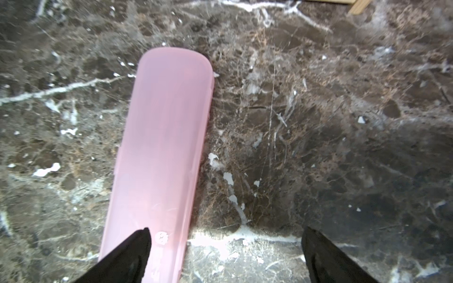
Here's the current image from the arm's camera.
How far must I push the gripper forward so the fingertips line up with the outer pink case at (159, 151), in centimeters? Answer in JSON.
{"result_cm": 8.1}
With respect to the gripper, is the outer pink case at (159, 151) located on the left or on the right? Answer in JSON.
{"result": "left"}
